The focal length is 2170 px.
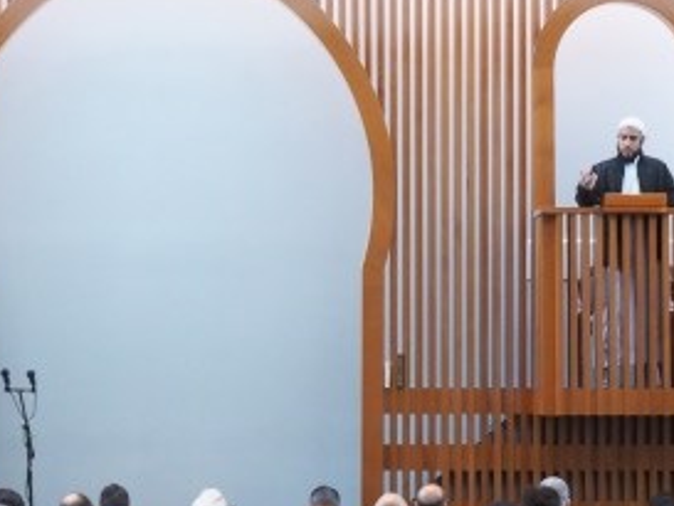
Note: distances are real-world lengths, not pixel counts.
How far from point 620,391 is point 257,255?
132 inches

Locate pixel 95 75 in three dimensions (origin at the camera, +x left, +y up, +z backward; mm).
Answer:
(1600, 1177, -14340)

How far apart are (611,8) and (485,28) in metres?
1.83

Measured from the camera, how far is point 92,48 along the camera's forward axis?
14.3 metres

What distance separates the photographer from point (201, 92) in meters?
14.4

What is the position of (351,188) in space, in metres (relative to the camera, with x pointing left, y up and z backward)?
(-0.10, 0.43, -14.53)

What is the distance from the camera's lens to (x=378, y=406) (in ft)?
40.3

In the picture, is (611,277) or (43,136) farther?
(43,136)

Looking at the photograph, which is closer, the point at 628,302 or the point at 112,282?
the point at 628,302

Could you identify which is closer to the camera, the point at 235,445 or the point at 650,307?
the point at 650,307

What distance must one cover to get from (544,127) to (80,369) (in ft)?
12.2

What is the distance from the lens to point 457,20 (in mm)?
12672

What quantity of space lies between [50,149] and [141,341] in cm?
142

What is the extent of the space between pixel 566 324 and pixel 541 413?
0.51 meters

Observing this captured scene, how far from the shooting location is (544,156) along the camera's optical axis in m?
12.5

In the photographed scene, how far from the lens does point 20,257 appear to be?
14.3 meters

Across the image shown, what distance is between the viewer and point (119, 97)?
14385mm

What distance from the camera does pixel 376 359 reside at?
12.3 m

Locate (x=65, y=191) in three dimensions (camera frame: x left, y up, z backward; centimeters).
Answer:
(180, 41, -1435)

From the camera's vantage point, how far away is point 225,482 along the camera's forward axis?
14.3 metres

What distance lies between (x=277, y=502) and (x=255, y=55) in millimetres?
2955
